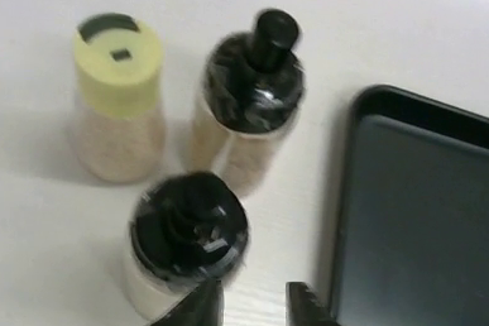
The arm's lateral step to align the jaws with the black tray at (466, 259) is 16.9cm right.
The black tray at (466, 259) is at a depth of 40.4cm.
